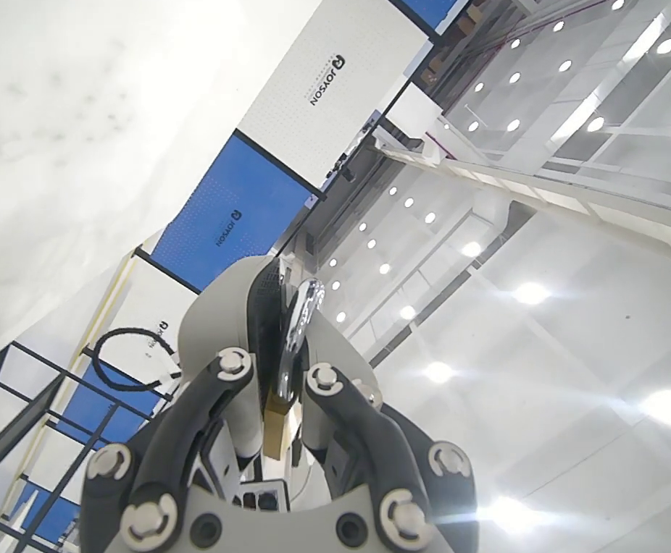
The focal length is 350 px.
Which object lies further away from the lens, the spot at (494, 321) or the spot at (601, 468)? -> The spot at (494, 321).
Tell me how far into the scene the spot at (471, 123) sits, measured from the camera. Answer in m. -> 11.58 metres.
camera distance: the spot at (638, 200) less than the spot at (469, 84)? (yes/no) -> Yes.
